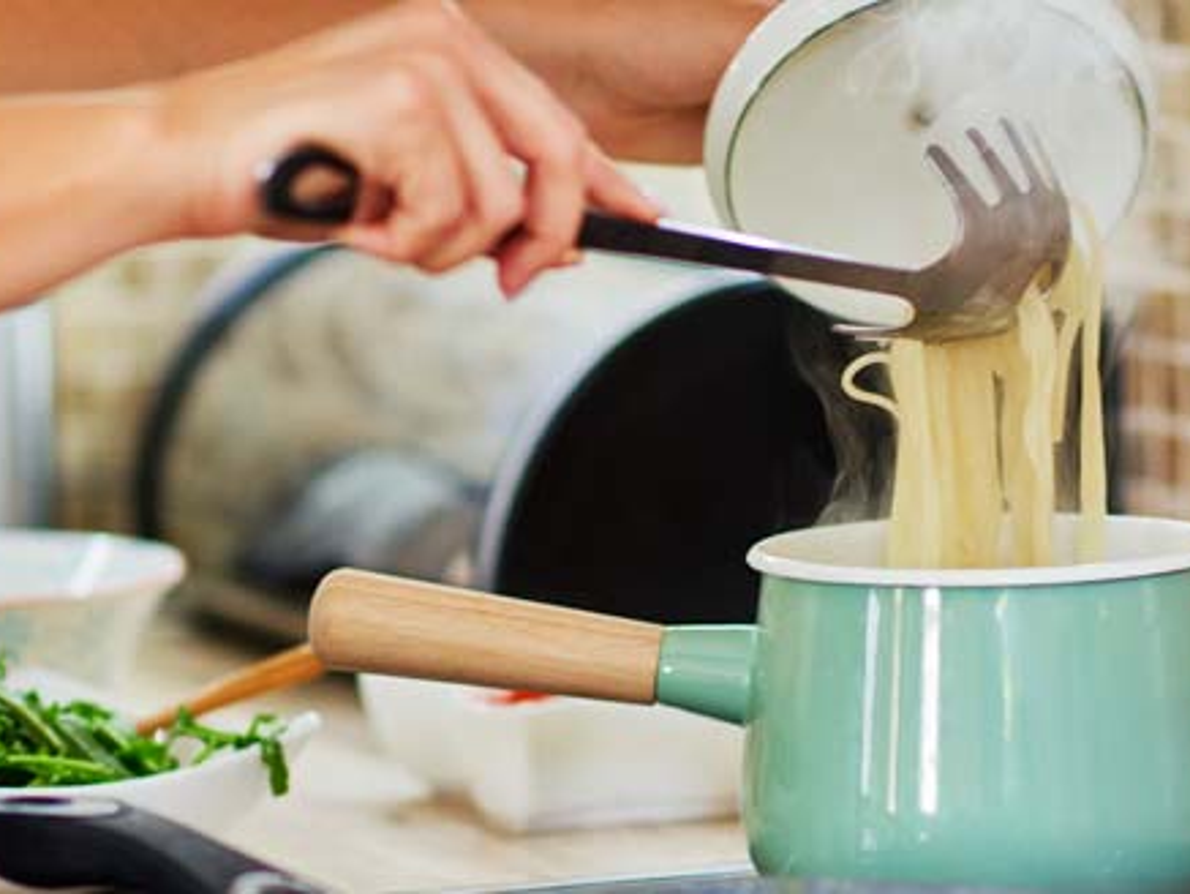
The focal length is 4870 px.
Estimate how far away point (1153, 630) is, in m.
1.533
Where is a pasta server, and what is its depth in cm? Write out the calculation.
Position in the image: (929, 290)
Opposite edges: (260, 197), (1060, 263)
Apparent size = √((1060 - 260)² + (263 - 197)²) = 803 px
Real size ≈ 25.8 cm
Distance = focal length · real size / apparent size = 4870 · 25.8 / 803 = 156.5 cm
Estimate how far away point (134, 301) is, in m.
2.671
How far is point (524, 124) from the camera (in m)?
1.395
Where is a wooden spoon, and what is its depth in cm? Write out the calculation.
Position in the image: (243, 685)
Opposite edges: (134, 726), (317, 658)
Apparent size = √((317 - 134)² + (726 - 658)²) = 195 px
Real size ≈ 7.5 cm
Distance = focal length · real size / apparent size = 4870 · 7.5 / 195 = 187.3 cm
